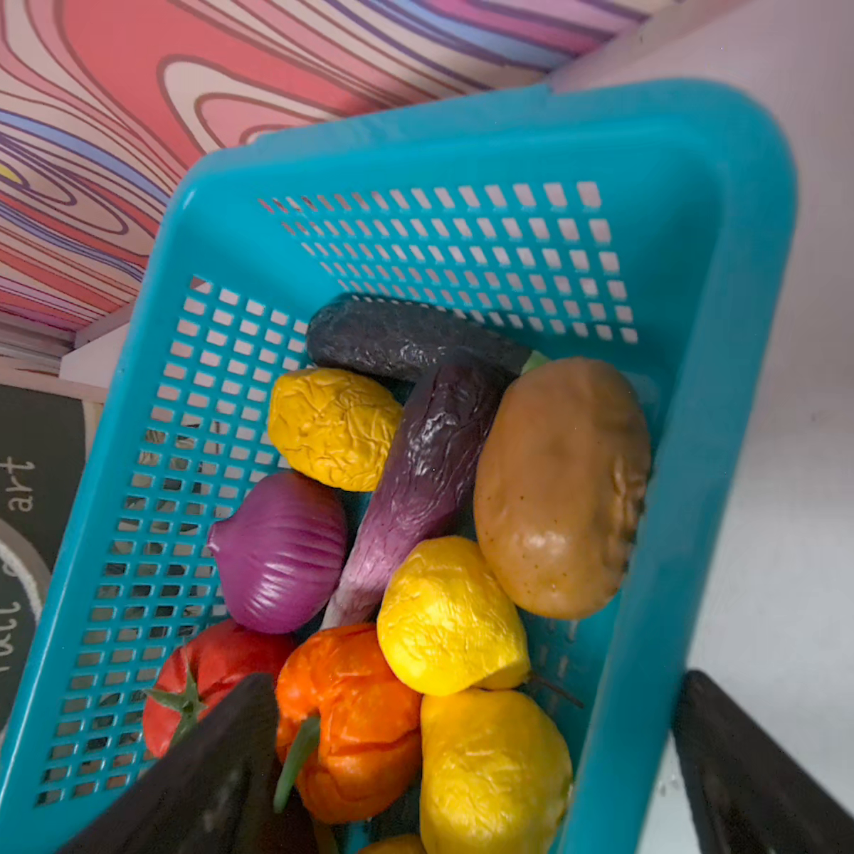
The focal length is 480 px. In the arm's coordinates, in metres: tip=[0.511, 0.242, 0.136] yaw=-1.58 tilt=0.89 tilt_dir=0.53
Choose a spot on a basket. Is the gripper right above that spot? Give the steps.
Basket: pixel (588, 220)
Spot straight below the gripper: (624, 627)
Error right in the image ≈ 0.021 m (as if seen from straight overhead; perspective puts the point's pixel left of the landing spot)
Error up in the image ≈ 0.113 m
Image right, in the arm's axes = (cos(yaw), sin(yaw)) = (cos(-1.58), sin(-1.58)) = (-0.009, -1.000)
Image up, in the arm's axes = (-sin(yaw), cos(yaw)) = (1.000, -0.009)
Move = error right × image right + error up × image up = 0.021 × (-0.009, -1.000) + 0.113 × (1.000, -0.009) = (0.113, -0.022) m
New position = tip + move = (0.511, 0.242) + (0.113, -0.022) = (0.624, 0.220) m
Length of the move = √(0.113² + (-0.022)²) = 0.115 m
Lined up (within 0.02 m)? 0.115 ≥ 0.02, so no
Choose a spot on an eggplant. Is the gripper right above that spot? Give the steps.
Eggplant: pixel (422, 493)
Spot straight below the gripper: (624, 627)
Error right in the image ≈ -0.065 m
Error up in the image ≈ 0.049 m
Image right, in the arm's axes = (cos(yaw), sin(yaw)) = (cos(-1.58), sin(-1.58)) = (-0.009, -1.000)
Image up, in the arm's axes = (-sin(yaw), cos(yaw)) = (1.000, -0.009)
Move = error right × image right + error up × image up = -0.065 × (-0.009, -1.000) + 0.049 × (1.000, -0.009) = (0.050, 0.065) m
New position = tip + move = (0.511, 0.242) + (0.050, 0.065) = (0.561, 0.307) m
Length of the move = √(0.050² + 0.065²) = 0.082 m
Lined up (within 0.02 m)? 0.082 ≥ 0.02, so no
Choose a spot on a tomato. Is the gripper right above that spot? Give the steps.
Tomato: pixel (227, 653)
Spot straight below the gripper: (624, 627)
Error right in the image ≈ -0.164 m
Error up in the image ≈ -0.014 m
Image right, in the arm's axes = (cos(yaw), sin(yaw)) = (cos(-1.58), sin(-1.58)) = (-0.009, -1.000)
Image up, in the arm's axes = (-sin(yaw), cos(yaw)) = (1.000, -0.009)
Move = error right × image right + error up × image up = -0.164 × (-0.009, -1.000) + (-0.014) × (1.000, -0.009) = (-0.013, 0.164) m
New position = tip + move = (0.511, 0.242) + (-0.013, 0.164) = (0.498, 0.406) m
Length of the move = √((-0.013)² + 0.164²) = 0.165 m
Lined up (within 0.02 m)? 0.165 ≥ 0.02, so no
